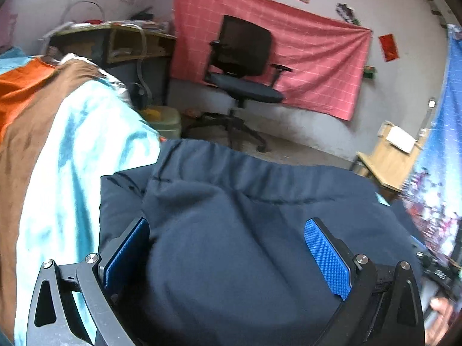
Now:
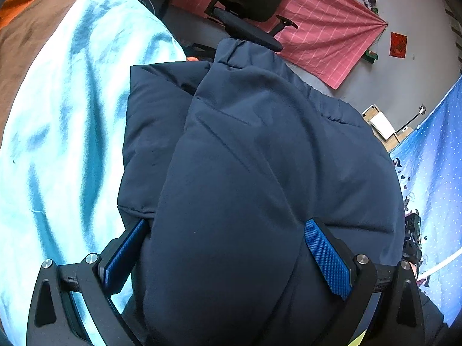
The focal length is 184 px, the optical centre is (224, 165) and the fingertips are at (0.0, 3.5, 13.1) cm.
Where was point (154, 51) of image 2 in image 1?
[128, 153]
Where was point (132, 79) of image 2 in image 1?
[101, 191]
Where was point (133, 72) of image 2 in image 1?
[102, 183]
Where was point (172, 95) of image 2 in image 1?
[129, 210]
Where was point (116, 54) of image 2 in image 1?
[97, 161]
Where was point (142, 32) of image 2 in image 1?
[117, 134]
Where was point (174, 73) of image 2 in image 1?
[135, 181]
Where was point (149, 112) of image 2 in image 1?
[109, 227]
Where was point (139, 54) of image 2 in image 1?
[115, 158]
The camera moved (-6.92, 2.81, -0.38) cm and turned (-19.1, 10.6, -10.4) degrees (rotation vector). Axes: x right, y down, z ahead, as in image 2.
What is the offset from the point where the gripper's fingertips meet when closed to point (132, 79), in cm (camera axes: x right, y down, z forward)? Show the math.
Same point in image 1: (101, 191)
Lens distortion: too large to triangulate
Depth by eye ≈ 15.0 cm
Right of the camera ≈ -9.0 cm
Down from the camera ≈ -8.4 cm
From the fingertips = (right, down, depth) - fingertips = (-9.0, -8.4, 15.0) - (0.0, 3.5, 13.1) = (-9.0, -11.9, 1.9) cm
Would closing now pinch that exact spot? no
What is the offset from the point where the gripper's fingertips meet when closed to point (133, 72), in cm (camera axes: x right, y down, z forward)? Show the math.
Same point in image 1: (102, 183)
Lens distortion: large, but it mostly cancels out here
With the camera's turn undone = (102, 183) rotated by (19.1, -10.6, 10.4) degrees = (42, 87)
Shift in x = 42 - 133 = -91 px
Pixels from centre = 42 - 224 = -182 px
Depth = (focal length * move right - pixels from centre * move ahead) / shift = (184 * (-6.92) - (-182) * (-0.38)) / (-91) = (-1273.28 - 69.16) / (-91) = -1342.44 / (-91) = 14.8 cm
Right of the camera ≈ -8.9 cm
Down from the camera ≈ -9.2 cm
From the fingertips = (right, down, depth) - fingertips = (-8.9, -9.2, 14.8) - (0.0, 3.5, 13.1) = (-8.9, -12.7, 1.7) cm
Would closing now pinch that exact spot? no
